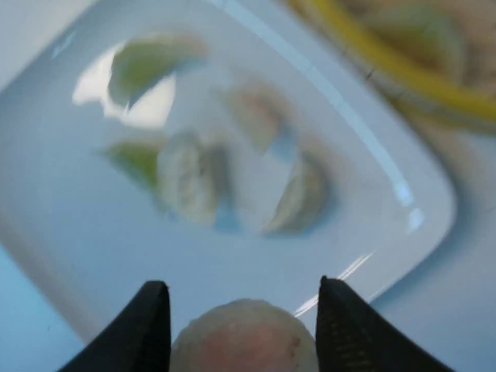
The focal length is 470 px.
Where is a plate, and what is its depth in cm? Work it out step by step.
Pixel: (80, 229)
Opposite edges: (58, 309), (341, 59)
Size in pixels = √((341 - 58)² + (309 - 59)²) = 378 px
Actual size ≈ 22.7 cm
Distance = focal length × actual size / size in pixels = 470 × 22.7 / 378 = 28.2 cm
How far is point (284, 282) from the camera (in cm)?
27.4
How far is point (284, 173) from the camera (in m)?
0.270
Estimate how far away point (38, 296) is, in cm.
30.4
